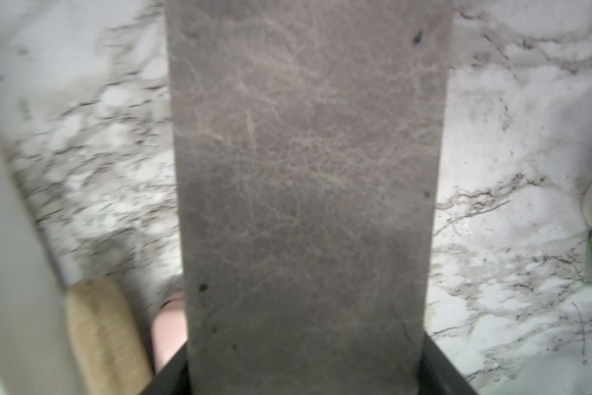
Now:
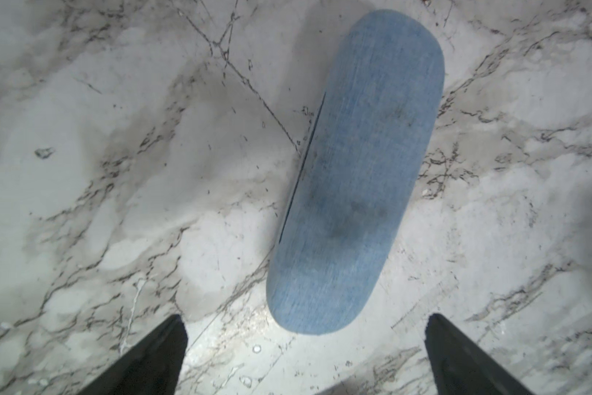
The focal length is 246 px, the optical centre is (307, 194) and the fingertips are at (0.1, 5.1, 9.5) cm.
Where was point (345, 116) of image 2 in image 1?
out of view
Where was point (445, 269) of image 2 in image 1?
[411, 149]
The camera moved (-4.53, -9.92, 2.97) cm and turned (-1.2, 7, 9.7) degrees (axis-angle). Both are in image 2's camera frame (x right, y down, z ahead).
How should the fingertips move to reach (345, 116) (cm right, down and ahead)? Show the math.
Same point in image 1: out of view, so can't triangulate
Estimated depth ≈ 10.8 cm
Right of the camera ≈ 1.7 cm
Down from the camera ≈ -3.2 cm
Offset = (right, down, depth) - fingertips = (1.7, -3.2, 10.8) - (0.1, 5.1, 9.5) = (1.6, -8.3, 1.3) cm
Between the fingers? no
